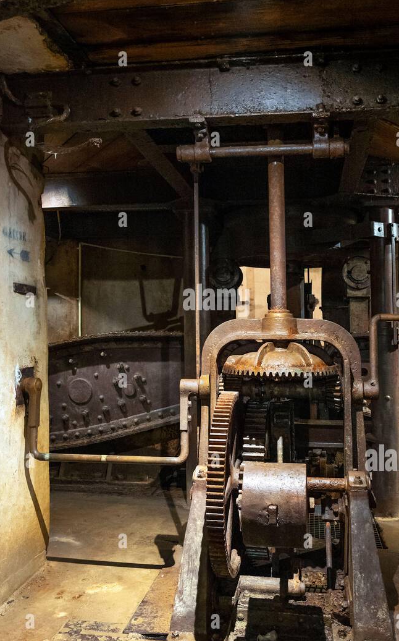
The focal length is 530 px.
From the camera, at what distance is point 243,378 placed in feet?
9.04

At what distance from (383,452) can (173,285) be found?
3880 mm

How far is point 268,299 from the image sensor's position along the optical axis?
337 centimetres

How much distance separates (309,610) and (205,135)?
105 inches

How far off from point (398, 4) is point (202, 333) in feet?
9.22

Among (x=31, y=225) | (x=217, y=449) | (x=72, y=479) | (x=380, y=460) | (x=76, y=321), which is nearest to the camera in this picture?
(x=217, y=449)

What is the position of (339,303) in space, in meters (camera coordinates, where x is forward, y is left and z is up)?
(6.20, -1.66, 0.20)

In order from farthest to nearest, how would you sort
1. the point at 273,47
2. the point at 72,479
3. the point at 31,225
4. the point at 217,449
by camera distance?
the point at 72,479
the point at 31,225
the point at 273,47
the point at 217,449

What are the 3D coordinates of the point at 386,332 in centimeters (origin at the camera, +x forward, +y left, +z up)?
(429, -154, -10)

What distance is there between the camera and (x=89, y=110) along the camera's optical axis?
3080mm

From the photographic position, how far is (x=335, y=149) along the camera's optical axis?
294cm

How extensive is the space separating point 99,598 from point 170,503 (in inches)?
71.8

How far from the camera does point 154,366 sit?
16.7 feet

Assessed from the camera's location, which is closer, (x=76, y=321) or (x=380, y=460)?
(x=380, y=460)

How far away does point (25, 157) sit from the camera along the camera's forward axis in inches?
136

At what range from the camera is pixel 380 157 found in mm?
4345

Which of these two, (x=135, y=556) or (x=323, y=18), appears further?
(x=135, y=556)

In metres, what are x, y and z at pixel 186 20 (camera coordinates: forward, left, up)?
(2.59, 0.06, 1.46)

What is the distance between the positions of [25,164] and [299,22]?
189cm

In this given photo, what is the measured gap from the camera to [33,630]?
8.96 feet

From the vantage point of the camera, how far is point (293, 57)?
114 inches

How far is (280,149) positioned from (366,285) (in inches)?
98.9

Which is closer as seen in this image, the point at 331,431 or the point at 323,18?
the point at 323,18
